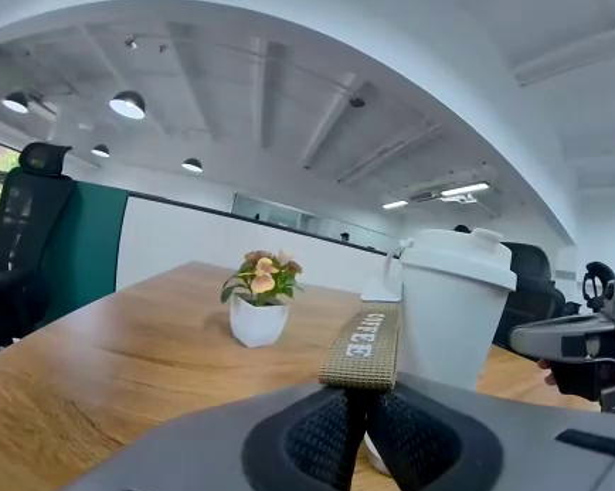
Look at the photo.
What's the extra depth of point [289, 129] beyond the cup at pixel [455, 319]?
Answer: 4.6 meters.
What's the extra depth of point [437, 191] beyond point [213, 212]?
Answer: 3.3 meters.
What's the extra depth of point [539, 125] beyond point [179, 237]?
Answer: 0.7 meters.
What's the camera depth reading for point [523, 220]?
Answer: 3.1 meters.
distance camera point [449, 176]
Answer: 3.9 meters.
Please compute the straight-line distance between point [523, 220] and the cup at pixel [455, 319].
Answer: 5.3 meters.
